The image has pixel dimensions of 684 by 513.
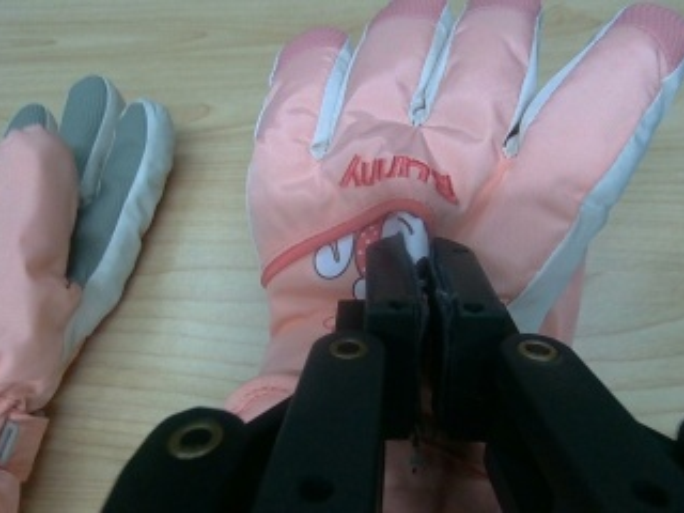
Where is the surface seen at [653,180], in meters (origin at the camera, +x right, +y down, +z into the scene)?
(0.139, -0.034, 0.199)

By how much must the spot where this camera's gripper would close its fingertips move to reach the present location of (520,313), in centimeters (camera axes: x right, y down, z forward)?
(3.0, 0.8, 0.4)

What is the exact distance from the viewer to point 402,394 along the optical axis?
7.9 centimetres

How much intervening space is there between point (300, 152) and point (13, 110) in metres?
0.23

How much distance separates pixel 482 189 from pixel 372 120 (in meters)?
0.03

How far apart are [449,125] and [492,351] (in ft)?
0.21

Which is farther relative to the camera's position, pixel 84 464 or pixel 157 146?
pixel 157 146

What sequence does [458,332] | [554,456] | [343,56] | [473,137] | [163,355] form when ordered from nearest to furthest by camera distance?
[554,456] < [458,332] < [473,137] < [343,56] < [163,355]

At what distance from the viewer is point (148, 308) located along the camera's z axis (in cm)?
20.1

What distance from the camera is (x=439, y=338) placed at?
3.16 inches

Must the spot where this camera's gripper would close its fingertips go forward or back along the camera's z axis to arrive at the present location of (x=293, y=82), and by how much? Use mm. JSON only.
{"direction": "forward", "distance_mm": 31}

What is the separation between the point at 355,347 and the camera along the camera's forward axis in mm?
74

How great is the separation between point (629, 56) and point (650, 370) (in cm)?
11.3

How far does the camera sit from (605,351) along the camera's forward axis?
0.549ft

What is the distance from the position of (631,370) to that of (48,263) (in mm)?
214

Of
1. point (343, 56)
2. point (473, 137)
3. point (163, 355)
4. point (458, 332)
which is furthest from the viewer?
point (163, 355)

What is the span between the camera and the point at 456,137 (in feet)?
0.38

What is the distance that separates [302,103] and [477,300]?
84mm

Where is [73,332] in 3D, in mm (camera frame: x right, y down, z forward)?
(-100, 28, 179)

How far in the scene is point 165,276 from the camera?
20.8 centimetres

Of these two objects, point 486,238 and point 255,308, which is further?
point 255,308

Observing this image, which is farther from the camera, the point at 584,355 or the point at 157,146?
the point at 157,146

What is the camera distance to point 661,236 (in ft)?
0.61

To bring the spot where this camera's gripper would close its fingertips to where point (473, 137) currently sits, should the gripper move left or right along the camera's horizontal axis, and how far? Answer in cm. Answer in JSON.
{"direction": "right", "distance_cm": 1.8}

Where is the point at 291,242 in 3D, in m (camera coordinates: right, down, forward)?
(-0.013, -0.004, 0.125)

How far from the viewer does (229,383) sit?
0.18 m

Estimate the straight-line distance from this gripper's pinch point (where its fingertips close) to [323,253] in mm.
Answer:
22
